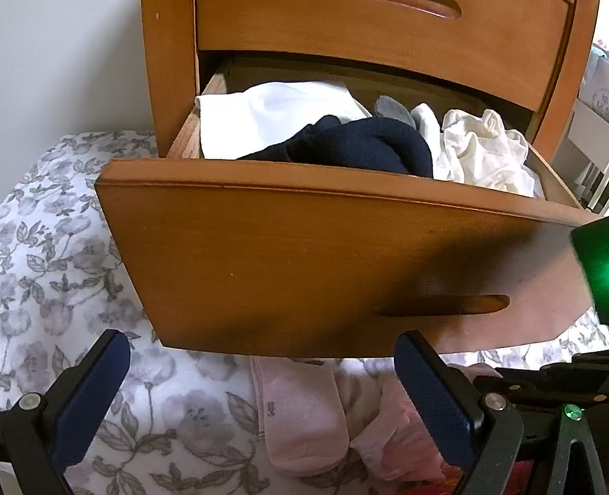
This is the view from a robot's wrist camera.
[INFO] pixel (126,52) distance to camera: 0.531 meters
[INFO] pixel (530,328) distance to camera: 0.226 meters
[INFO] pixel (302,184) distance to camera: 0.119 meters
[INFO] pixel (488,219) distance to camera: 0.133 meters
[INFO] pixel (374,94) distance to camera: 0.385 meters
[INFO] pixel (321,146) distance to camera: 0.137 meters
